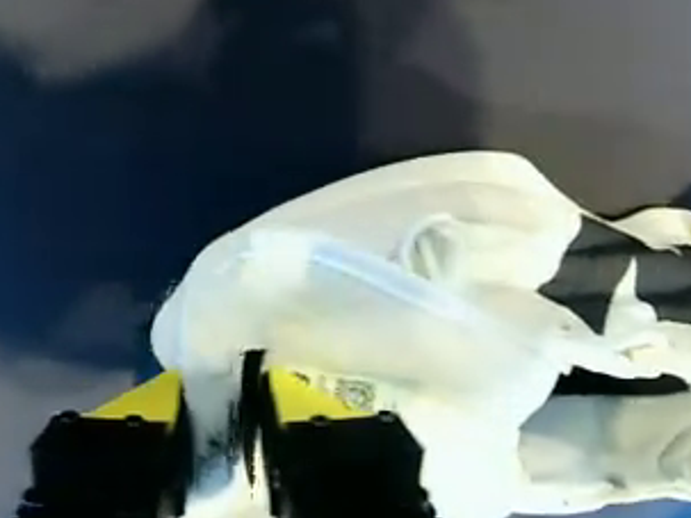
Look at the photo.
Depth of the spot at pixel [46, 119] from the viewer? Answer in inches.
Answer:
The camera is 5.3 inches from the spot at pixel [46, 119].
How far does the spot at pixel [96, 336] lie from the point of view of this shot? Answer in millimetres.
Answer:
The camera is 167 millimetres from the spot at pixel [96, 336].
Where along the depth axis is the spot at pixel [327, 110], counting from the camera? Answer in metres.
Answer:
The camera is 0.157 metres from the spot at pixel [327, 110].
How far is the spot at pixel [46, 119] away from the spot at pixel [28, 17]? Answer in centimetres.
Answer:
I get 3.8 centimetres.
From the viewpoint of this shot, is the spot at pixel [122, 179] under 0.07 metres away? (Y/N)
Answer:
N
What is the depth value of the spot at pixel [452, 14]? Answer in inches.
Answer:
Its depth is about 6.1 inches.
